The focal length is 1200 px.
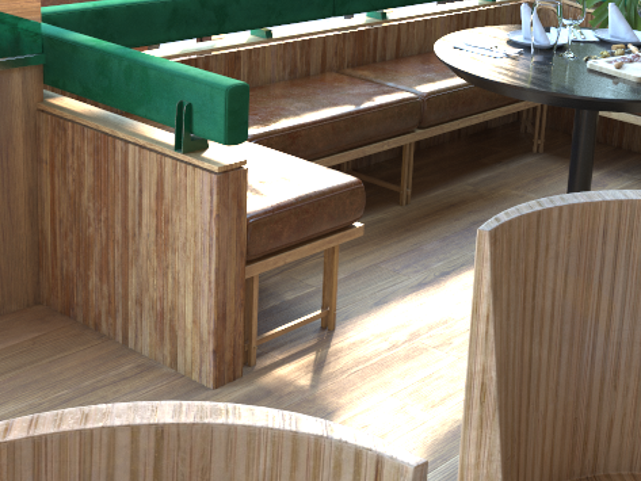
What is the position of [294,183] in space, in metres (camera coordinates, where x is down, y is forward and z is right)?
(-0.17, 3.56, -0.07)

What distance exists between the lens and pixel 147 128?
347 cm

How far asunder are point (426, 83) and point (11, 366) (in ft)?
6.48

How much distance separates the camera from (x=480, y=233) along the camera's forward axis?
147 centimetres

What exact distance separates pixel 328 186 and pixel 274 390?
1.98 feet

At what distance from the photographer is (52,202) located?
373 centimetres

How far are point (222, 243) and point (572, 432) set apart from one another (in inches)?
67.8

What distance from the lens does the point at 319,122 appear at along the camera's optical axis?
166 inches

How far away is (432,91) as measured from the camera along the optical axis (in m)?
4.64

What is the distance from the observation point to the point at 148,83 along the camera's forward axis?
10.9 feet

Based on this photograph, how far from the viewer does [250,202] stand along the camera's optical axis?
3.41 m

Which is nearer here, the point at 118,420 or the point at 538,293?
the point at 118,420

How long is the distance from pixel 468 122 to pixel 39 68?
72.9 inches

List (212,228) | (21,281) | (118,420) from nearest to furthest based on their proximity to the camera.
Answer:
(118,420) → (212,228) → (21,281)

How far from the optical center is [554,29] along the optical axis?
150 inches

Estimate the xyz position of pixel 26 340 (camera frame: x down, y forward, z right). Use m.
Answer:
(0.28, 3.66, -0.82)

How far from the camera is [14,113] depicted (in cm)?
363

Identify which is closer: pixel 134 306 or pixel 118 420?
pixel 118 420

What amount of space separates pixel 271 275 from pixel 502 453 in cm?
260

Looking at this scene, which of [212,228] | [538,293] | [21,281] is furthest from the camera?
[21,281]

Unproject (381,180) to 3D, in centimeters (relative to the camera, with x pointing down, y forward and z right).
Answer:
(-24, 485, 24)

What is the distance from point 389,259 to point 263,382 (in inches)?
38.3
